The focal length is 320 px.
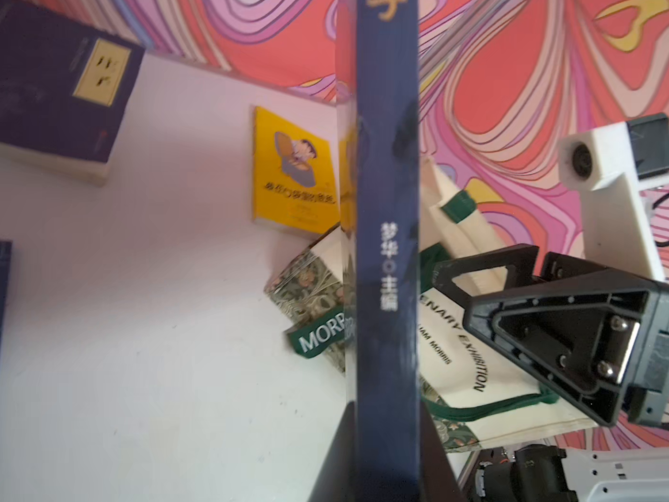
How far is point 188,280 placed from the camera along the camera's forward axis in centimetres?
37.2

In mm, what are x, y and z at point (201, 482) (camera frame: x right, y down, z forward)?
(-112, 187, 304)

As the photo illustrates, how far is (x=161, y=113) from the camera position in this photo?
44.2 cm

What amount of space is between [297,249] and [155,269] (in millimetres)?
181

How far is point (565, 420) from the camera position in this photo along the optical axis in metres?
0.326

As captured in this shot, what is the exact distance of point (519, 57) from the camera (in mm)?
632

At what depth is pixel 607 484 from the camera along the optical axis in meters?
0.371

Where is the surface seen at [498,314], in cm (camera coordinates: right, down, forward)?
(8.2, 2.9, 15.0)

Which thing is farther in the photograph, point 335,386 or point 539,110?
point 539,110

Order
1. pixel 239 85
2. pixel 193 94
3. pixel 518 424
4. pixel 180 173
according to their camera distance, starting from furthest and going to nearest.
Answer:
pixel 239 85, pixel 193 94, pixel 180 173, pixel 518 424

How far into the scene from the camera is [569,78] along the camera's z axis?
57.6cm

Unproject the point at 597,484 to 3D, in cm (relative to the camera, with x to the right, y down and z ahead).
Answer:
(33.8, 28.1, 37.6)

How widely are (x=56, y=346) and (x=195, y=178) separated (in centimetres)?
21.4

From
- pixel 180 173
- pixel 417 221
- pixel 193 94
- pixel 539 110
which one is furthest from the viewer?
pixel 539 110

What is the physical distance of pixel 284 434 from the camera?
1.184ft

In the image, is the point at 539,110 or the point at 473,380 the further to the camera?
the point at 539,110

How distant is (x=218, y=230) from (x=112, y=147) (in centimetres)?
13.2

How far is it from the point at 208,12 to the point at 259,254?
13.61 inches

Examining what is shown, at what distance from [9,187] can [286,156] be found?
31.2cm

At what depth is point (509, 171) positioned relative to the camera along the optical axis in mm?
679

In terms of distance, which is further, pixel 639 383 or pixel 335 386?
pixel 335 386

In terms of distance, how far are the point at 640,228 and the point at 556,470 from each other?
40.7 cm

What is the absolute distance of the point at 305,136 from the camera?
593 millimetres
